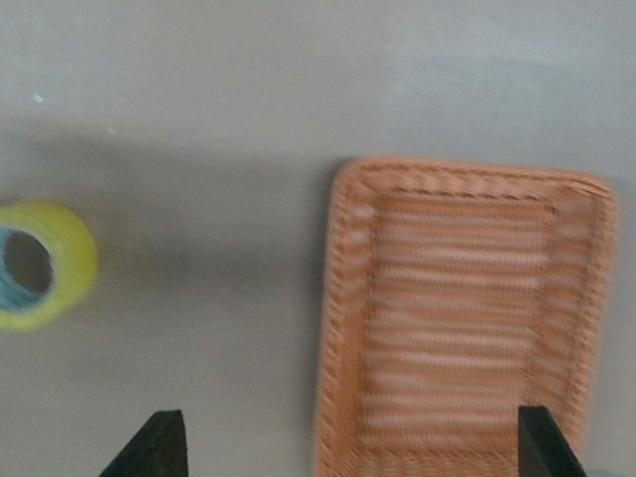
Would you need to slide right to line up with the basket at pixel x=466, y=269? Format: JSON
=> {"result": true}
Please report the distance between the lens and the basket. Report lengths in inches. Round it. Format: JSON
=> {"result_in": 22}
